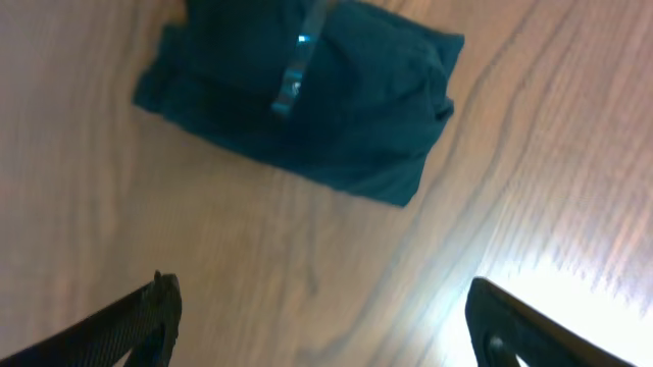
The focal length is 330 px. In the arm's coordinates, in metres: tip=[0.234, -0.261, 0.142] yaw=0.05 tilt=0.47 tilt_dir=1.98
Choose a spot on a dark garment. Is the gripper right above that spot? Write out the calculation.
Dark garment: at (354, 138)
Where the gripper would land: (360, 231)
Error right in the image ≈ -0.001 m
Error up in the image ≈ 0.064 m
Image right, in the arm's axes = (cos(yaw), sin(yaw)) = (cos(0.05), sin(0.05)) = (0.999, 0.050)
Image up, in the arm's axes = (-sin(yaw), cos(yaw)) = (-0.050, 0.999)
Move = error right × image right + error up × image up = -0.001 × (0.999, 0.050) + 0.064 × (-0.050, 0.999) = (-0.004, 0.064) m
Target = tip + move = (0.234, -0.261) + (-0.004, 0.064) = (0.230, -0.197) m
Length of the move = √((-0.004)² + 0.064²) = 0.064 m
Lined up (within 0.02 m)? 0.064 ≥ 0.02, so no
